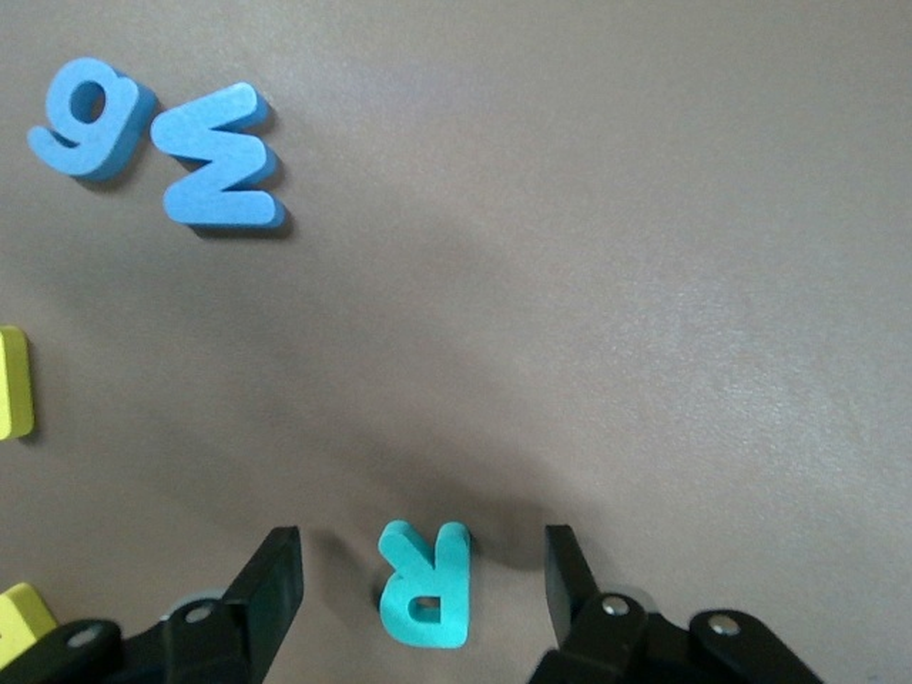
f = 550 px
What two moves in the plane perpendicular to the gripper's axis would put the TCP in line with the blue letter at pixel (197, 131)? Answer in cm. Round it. 6 left, then 12 up
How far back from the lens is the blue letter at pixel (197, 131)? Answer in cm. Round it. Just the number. 15
